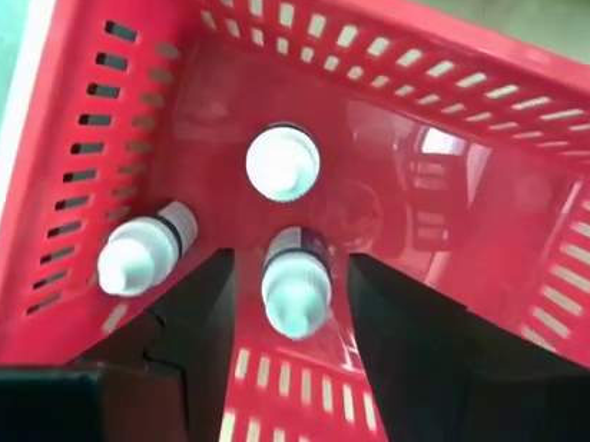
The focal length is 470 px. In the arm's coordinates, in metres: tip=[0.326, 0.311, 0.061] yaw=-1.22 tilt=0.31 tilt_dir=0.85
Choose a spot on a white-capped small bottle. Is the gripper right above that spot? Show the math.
White-capped small bottle: at (149, 242)
Where the gripper would land: (294, 263)
Offset right in the image ≈ -0.035 m
Offset up in the image ≈ 0.005 m
Image right, in the arm's axes = (cos(yaw), sin(yaw)) = (cos(-1.22), sin(-1.22)) = (0.344, -0.939)
Image up, in the arm's axes = (-sin(yaw), cos(yaw)) = (0.939, 0.344)
Move = offset right · image right + offset up · image up = -0.035 · (0.344, -0.939) + 0.005 · (0.939, 0.344) = (-0.007, 0.035) m
Goal = tip + move = (0.326, 0.311) + (-0.007, 0.035) = (0.319, 0.346) m
Length of the move = √((-0.007)² + 0.035²) = 0.036 m
Lined up (within 0.02 m)? 0.036 ≥ 0.02, so no
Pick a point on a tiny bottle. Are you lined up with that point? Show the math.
Tiny bottle: at (282, 155)
Where the gripper would land: (294, 263)
Offset right in the image ≈ -0.002 m
Offset up in the image ≈ 0.026 m
Image right, in the arm's axes = (cos(yaw), sin(yaw)) = (cos(-1.22), sin(-1.22)) = (0.344, -0.939)
Image up, in the arm's axes = (-sin(yaw), cos(yaw)) = (0.939, 0.344)
Move = offset right · image right + offset up · image up = -0.002 · (0.344, -0.939) + 0.026 · (0.939, 0.344) = (0.024, 0.011) m
Goal = tip + move = (0.326, 0.311) + (0.024, 0.011) = (0.350, 0.322) m
Length of the move = √(0.024² + 0.011²) = 0.026 m
Lined up (within 0.02 m)? 0.026 ≥ 0.02, so no
